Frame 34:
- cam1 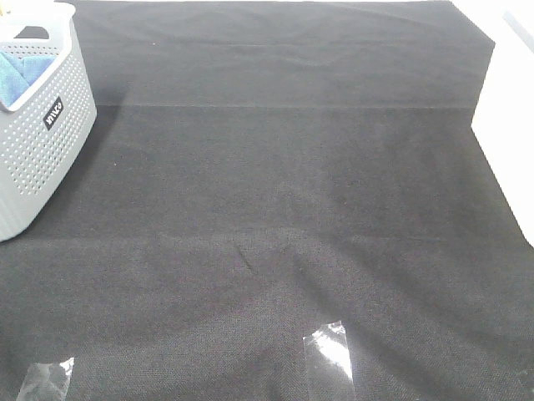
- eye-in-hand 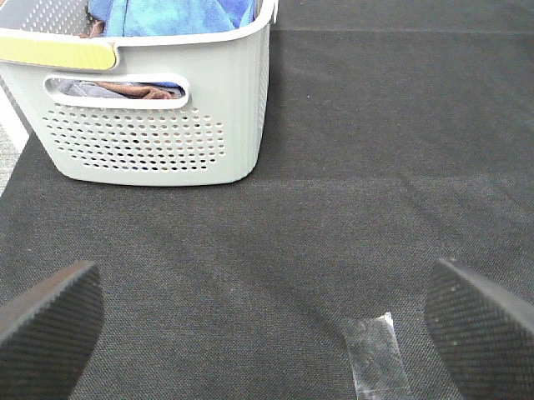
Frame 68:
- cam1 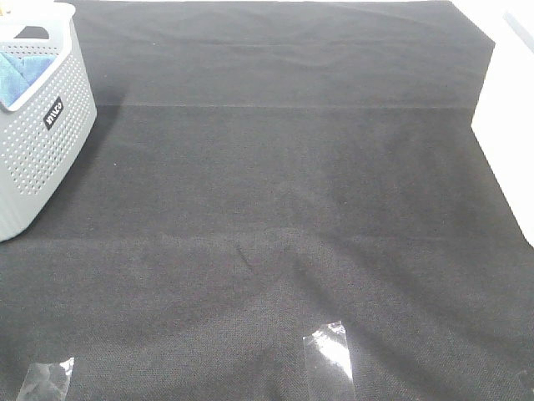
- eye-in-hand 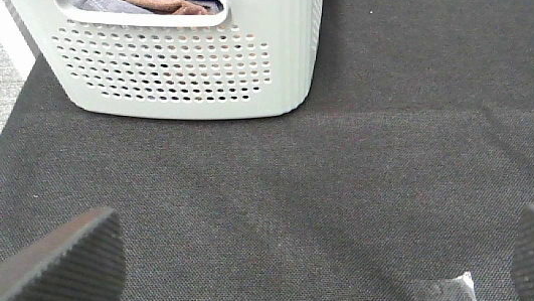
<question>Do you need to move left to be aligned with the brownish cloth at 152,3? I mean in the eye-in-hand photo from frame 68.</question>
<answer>yes</answer>
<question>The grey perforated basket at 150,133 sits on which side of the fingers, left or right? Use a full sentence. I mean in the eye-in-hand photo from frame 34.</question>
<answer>With respect to the fingers, the grey perforated basket at 150,133 is located on the left.</answer>
